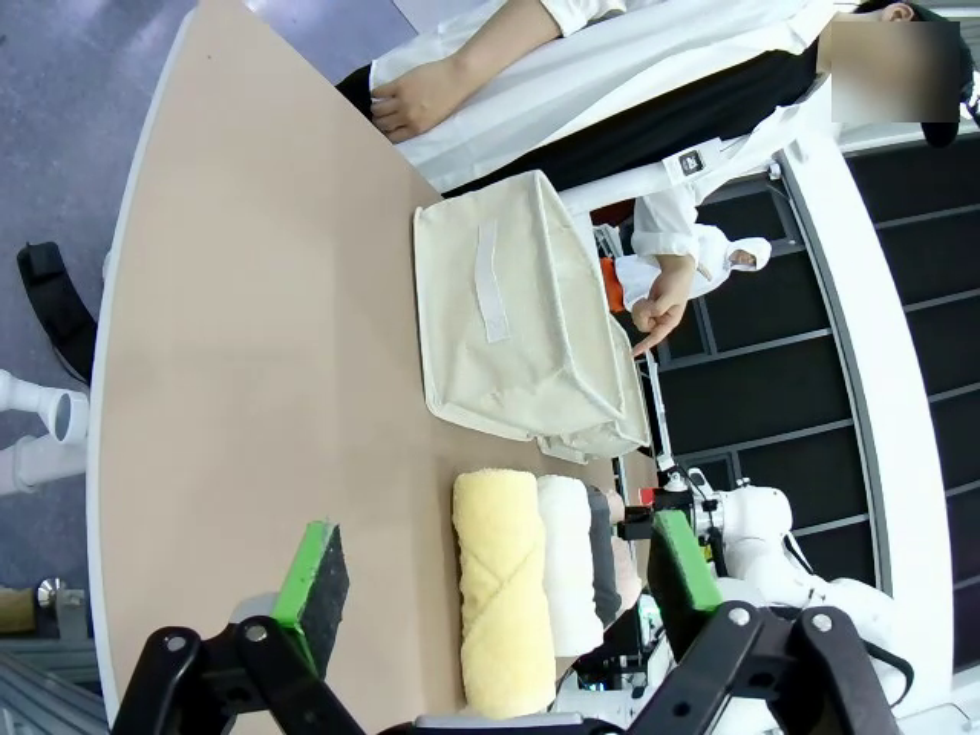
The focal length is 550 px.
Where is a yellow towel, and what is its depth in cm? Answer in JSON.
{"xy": [498, 645], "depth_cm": 42.3}
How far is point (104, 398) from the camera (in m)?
0.20
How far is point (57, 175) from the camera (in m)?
0.92
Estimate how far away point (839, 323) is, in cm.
356.1
